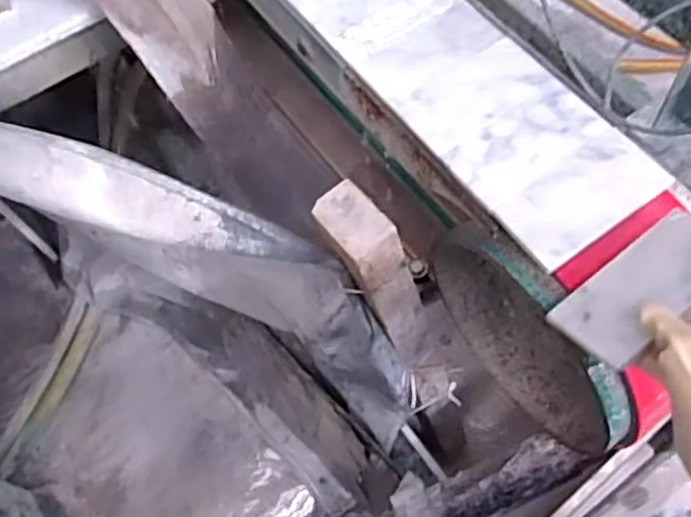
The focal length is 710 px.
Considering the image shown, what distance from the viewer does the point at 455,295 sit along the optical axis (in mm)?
827

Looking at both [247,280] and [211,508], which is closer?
[247,280]

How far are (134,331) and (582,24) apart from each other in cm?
130.4

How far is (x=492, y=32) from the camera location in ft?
2.338

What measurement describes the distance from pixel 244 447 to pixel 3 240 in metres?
0.690

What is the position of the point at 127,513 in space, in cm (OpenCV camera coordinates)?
(-39.0, 45.9, 131.7)

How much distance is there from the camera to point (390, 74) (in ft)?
2.286

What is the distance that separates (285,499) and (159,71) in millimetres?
779

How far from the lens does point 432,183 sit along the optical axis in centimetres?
67.0

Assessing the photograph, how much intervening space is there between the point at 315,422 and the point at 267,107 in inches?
22.16

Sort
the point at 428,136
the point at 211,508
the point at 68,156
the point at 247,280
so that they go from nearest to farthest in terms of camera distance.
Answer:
the point at 428,136 < the point at 68,156 < the point at 247,280 < the point at 211,508

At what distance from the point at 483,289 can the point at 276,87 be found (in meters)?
0.470

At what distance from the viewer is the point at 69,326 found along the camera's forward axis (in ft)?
4.763

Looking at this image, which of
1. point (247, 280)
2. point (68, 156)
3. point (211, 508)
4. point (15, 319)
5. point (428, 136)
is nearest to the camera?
point (428, 136)

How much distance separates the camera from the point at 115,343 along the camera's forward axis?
57.43 inches

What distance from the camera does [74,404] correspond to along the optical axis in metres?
1.405

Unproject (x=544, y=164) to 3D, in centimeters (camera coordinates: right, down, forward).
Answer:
(18.0, -8.6, 63.0)

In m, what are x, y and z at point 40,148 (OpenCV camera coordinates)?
(-0.348, -0.127, 0.826)

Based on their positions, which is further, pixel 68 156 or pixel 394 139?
pixel 68 156

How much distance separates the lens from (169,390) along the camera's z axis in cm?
140.6

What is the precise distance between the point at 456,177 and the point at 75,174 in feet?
1.457

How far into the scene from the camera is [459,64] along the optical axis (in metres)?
0.700

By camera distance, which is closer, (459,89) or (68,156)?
(459,89)
